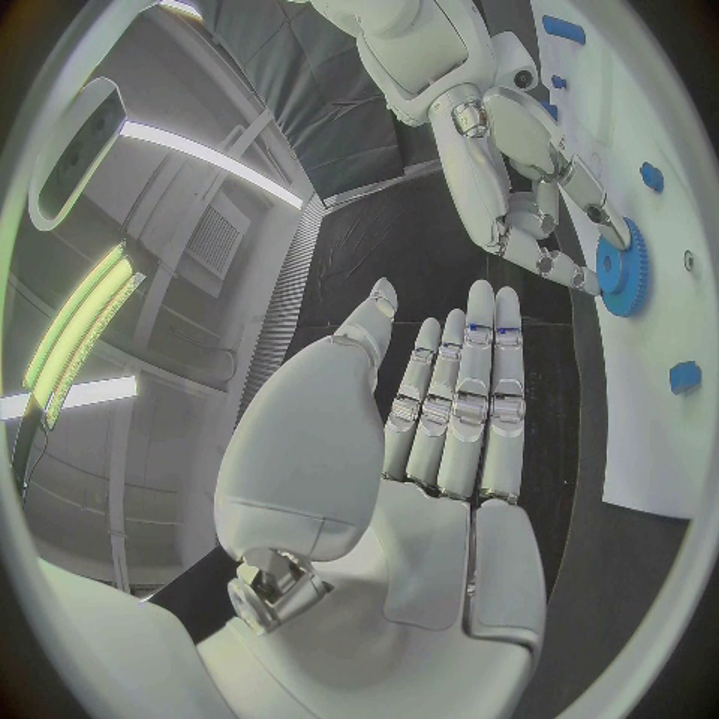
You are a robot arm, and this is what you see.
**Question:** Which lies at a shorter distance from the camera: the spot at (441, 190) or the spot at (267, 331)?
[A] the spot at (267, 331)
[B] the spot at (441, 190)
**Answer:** B

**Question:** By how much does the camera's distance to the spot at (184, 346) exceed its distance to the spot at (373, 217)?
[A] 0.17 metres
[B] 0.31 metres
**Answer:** A

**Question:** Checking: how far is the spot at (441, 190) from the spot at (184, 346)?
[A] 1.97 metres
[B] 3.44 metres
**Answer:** A

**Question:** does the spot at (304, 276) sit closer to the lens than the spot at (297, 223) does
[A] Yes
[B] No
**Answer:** A

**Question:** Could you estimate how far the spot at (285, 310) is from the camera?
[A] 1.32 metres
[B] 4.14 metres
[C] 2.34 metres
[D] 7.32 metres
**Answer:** A

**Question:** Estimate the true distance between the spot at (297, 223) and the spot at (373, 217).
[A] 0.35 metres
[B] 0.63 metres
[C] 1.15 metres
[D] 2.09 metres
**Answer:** C

